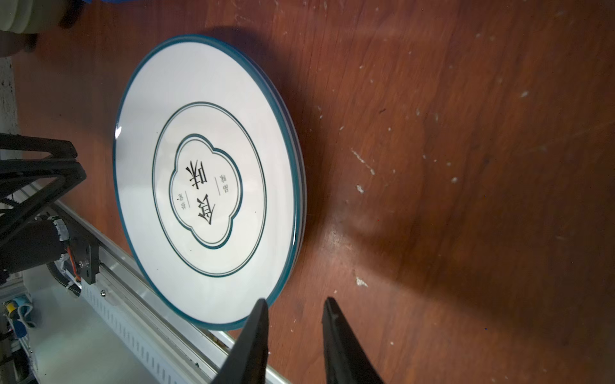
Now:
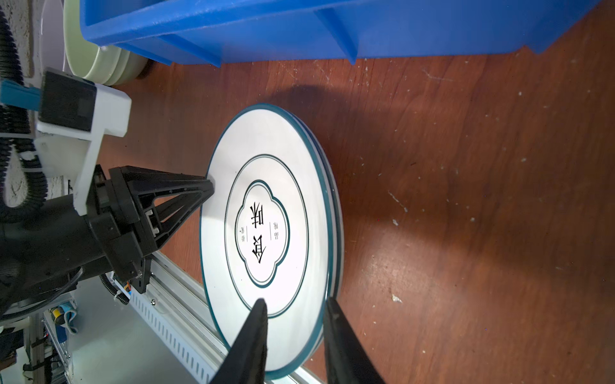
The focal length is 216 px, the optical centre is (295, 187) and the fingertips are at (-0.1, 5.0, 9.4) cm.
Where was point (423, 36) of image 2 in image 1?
out of view
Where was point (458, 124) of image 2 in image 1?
[440, 50]
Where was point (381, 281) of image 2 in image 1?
[343, 261]
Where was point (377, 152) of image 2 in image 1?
[338, 98]
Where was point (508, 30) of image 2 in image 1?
out of view
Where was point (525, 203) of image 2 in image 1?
[523, 154]
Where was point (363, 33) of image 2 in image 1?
out of view
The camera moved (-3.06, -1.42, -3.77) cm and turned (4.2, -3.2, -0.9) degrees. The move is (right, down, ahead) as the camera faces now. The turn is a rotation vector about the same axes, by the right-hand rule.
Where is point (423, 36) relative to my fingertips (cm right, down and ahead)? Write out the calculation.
In image 1: out of view, so can't triangulate
Depth by eye ~ 12.7 cm
Right of the camera ~ 7.6 cm
Down from the camera ~ -8.3 cm
Offset = (right, down, depth) - fingertips = (7.6, -8.3, 12.7) - (-0.1, 5.0, 9.4) = (7.7, -13.3, 3.3) cm
Between the fingers? no
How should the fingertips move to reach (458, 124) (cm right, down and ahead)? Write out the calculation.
In image 1: (440, 50)
Lens distortion: small
With the camera's turn undone = (440, 50) rotated by (-4.2, 3.2, 0.9) degrees = (453, 69)
Shift in y = 69 - 124 = -55 px
Pixels from centre = 69 - 187 = -118 px
Depth = (focal length * move down - pixels from centre * move ahead) / shift = (216 * (-1.42) - (-118) * (-3.77)) / (-55) = (-306.72 - 444.86) / (-55) = -751.58 / (-55) = 13.7 cm
Right of the camera ~ 10.4 cm
Down from the camera ~ -3.8 cm
Offset = (right, down, depth) - fingertips = (10.4, -3.8, 13.7) - (-0.1, 5.0, 9.4) = (10.5, -8.8, 4.3) cm
Between the fingers? no
